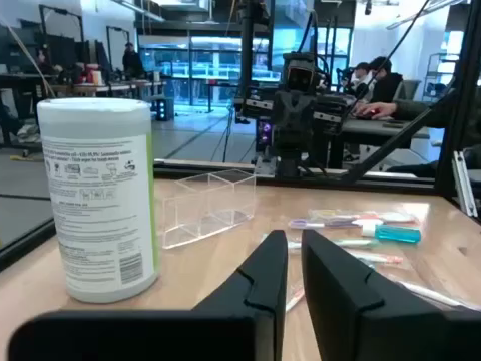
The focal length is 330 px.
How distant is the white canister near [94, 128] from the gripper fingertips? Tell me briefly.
roughly 26.0 cm
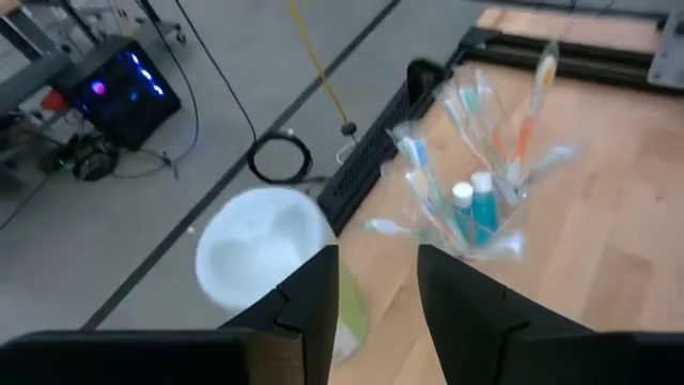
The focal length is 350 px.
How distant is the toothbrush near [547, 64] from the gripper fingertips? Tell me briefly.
roughly 36.9 cm
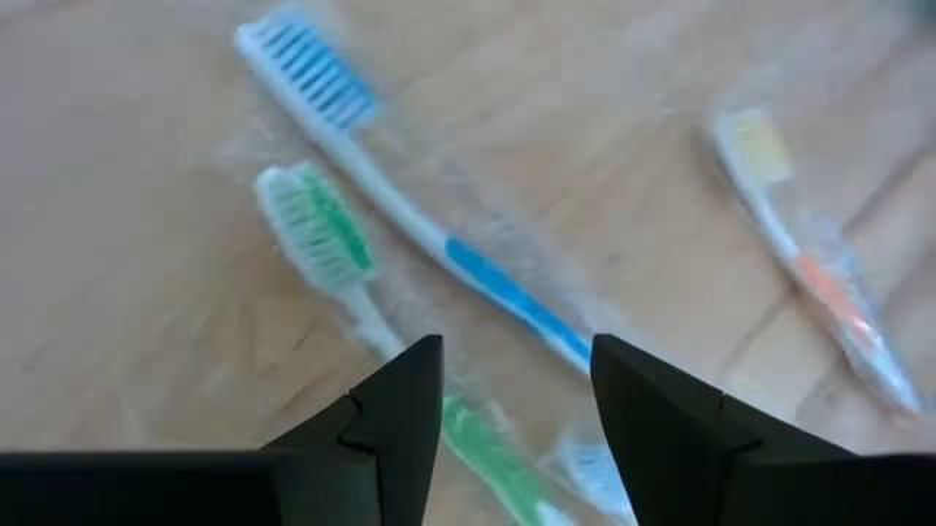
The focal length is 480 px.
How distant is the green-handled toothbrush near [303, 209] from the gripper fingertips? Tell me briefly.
roughly 6.1 cm
